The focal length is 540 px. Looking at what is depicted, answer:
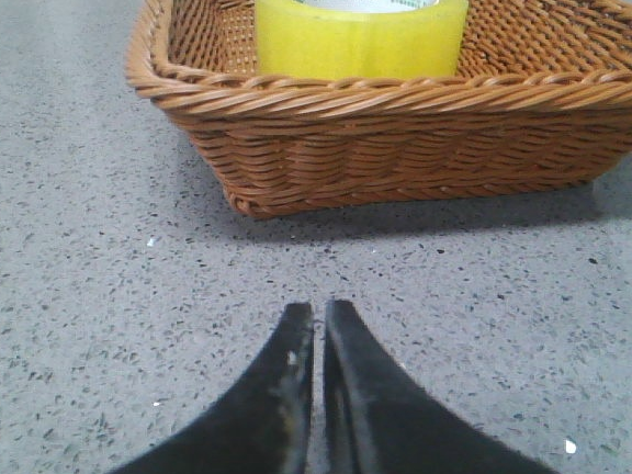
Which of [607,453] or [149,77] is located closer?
[607,453]

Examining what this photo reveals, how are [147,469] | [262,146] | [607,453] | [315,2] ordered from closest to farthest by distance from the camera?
[147,469], [607,453], [262,146], [315,2]

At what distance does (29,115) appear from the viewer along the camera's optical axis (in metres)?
0.30

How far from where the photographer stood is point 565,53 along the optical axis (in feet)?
0.94

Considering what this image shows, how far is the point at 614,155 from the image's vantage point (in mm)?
230

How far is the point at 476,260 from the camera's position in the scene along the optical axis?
0.21 metres

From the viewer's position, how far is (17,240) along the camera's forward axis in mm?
214

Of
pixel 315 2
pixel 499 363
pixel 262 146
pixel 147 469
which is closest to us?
pixel 147 469

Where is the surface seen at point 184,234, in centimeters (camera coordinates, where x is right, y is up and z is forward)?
(-5.3, 0.1, 21.8)

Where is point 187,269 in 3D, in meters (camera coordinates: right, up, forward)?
(-0.048, -0.012, 0.202)

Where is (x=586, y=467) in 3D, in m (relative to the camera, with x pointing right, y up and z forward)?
(0.071, -0.060, 0.145)

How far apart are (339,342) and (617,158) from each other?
0.625 feet

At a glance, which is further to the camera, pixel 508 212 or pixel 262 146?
pixel 508 212

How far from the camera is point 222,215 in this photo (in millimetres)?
228

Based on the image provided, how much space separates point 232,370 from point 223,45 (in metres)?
0.26

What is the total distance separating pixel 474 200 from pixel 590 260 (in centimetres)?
5.4

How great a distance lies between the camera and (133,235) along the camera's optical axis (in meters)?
0.22

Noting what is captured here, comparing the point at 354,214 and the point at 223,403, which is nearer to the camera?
the point at 223,403

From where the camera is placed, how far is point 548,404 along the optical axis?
0.525ft

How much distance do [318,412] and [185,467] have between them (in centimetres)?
7.7

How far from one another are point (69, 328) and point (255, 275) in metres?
0.06

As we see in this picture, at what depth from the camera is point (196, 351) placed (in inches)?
6.77
